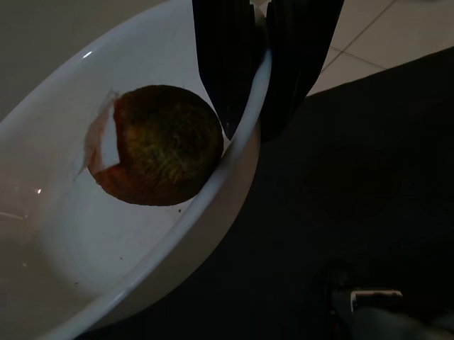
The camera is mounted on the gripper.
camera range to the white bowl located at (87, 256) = 14.1 centimeters
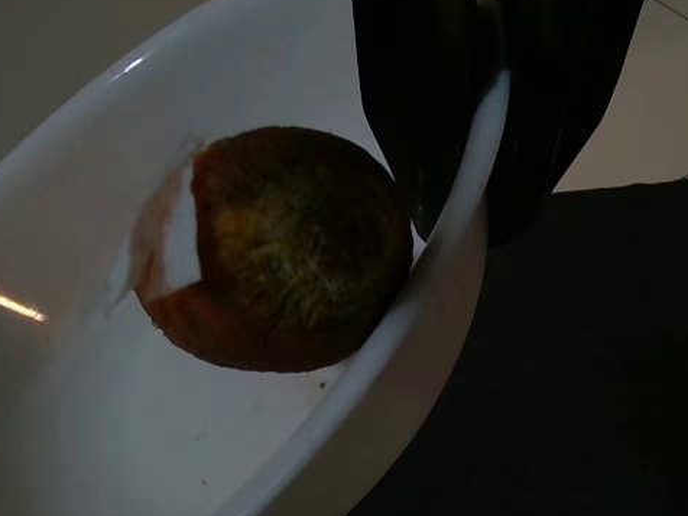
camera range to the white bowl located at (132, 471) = 13.9 centimeters
